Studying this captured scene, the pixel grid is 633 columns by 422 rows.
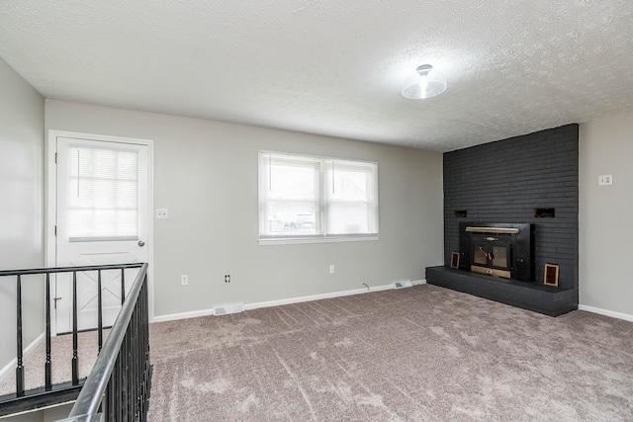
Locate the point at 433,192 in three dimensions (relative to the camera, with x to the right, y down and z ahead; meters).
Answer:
(2.13, -0.34, 5.71)

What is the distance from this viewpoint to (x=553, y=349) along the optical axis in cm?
278

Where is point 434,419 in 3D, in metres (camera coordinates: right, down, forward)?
(0.70, 1.23, 1.85)

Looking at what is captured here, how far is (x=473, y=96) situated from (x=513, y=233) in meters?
2.42

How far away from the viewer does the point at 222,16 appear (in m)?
1.87

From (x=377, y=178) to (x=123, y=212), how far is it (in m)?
3.55

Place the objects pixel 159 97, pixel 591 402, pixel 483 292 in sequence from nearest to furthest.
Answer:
pixel 591 402, pixel 159 97, pixel 483 292

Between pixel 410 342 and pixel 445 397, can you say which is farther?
pixel 410 342

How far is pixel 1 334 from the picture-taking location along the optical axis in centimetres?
228

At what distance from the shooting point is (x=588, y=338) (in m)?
3.04

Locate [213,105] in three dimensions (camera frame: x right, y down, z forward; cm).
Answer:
(-110, -112, 333)

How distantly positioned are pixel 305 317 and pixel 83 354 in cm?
212

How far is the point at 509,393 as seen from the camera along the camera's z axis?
210 centimetres

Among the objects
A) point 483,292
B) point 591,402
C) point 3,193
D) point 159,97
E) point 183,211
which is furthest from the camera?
point 483,292

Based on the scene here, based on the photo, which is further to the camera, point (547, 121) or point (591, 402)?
point (547, 121)

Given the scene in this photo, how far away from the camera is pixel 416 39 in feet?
6.88

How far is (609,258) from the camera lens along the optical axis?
3.80 metres

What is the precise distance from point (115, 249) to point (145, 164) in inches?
38.7

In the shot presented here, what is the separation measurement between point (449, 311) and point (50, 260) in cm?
441

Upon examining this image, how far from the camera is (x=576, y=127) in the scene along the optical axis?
13.1 feet

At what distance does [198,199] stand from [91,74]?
1.61 m

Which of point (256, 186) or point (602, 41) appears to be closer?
point (602, 41)

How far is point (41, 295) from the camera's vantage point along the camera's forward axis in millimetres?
2971
